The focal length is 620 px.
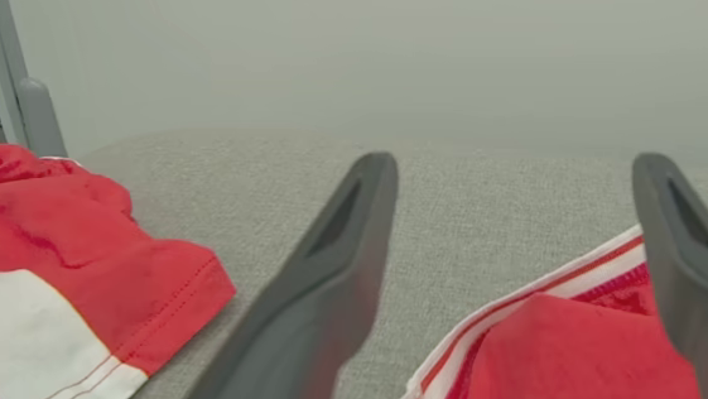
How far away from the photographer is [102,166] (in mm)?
476

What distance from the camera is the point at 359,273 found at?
86 millimetres

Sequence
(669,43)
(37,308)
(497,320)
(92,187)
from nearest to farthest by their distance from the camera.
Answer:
(497,320) < (37,308) < (92,187) < (669,43)

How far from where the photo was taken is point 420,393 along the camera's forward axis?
23.3cm

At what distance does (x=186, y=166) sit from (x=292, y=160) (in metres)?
0.068

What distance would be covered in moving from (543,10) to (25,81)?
683 mm

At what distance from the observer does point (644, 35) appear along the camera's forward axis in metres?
0.602

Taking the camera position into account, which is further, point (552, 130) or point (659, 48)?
point (552, 130)

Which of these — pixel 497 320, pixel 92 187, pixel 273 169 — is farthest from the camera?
pixel 273 169

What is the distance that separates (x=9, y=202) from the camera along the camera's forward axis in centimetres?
34.0

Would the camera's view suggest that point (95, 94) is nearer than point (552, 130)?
No

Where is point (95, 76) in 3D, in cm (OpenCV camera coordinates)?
(-32.1, -16.1, 88.7)

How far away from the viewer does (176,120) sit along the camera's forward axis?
87.7 centimetres

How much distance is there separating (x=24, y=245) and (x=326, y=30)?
0.477 m

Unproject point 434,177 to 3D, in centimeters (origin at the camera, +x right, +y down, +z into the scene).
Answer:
(5.2, -1.4, 40.6)

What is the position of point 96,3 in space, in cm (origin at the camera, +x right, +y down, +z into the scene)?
(-30.4, -24.0, 82.7)

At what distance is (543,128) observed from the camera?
701mm

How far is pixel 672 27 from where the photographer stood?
0.587 metres

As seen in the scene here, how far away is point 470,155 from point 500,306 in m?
0.212

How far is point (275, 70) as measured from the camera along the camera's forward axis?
0.789m

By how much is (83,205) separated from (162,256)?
5.9 cm

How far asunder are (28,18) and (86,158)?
0.470 m

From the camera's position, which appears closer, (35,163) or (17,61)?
(35,163)
